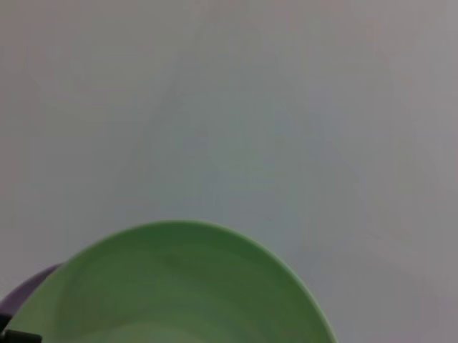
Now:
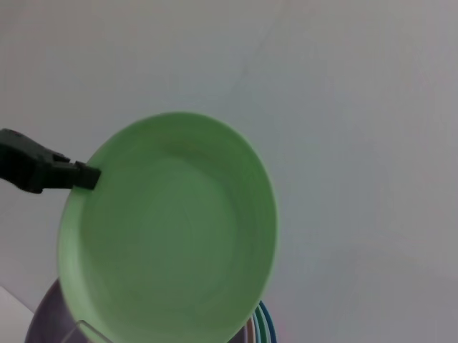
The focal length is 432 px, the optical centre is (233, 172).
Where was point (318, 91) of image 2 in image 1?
[260, 86]
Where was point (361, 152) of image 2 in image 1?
[307, 147]
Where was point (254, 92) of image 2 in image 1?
[195, 88]
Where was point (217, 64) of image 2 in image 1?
[153, 59]
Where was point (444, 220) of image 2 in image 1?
[390, 211]
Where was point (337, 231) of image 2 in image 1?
[288, 230]
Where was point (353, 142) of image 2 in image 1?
[299, 137]
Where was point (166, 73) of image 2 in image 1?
[97, 71]
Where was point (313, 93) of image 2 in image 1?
[255, 88]
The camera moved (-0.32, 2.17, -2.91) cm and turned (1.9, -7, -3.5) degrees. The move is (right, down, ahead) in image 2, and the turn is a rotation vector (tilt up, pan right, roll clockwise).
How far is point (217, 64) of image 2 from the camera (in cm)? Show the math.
Same point in image 1: (153, 59)
Lens distortion: small
With the camera's turn undone = (153, 59) rotated by (-1.9, 7, 3.5) degrees = (213, 73)
Parallax in y = 73 - 64 = 9 px, too small to triangulate
Depth ≈ 73.1 cm
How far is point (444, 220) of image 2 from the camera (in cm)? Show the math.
Same point in image 1: (390, 211)
Lens distortion: small
With the camera's turn undone = (390, 211) rotated by (-1.9, 7, 3.5) degrees = (450, 240)
Parallax in y = 240 - 220 = 20 px
Pixels from centre = 240 - 172 = 68 px
Depth = (focal length * move down - pixels from centre * move ahead) / parallax = (432 * 2.17 - 68 * (-2.91)) / 20 = (937.44 - (-197.88)) / 20 = 1135.32 / 20 = 56.8 cm
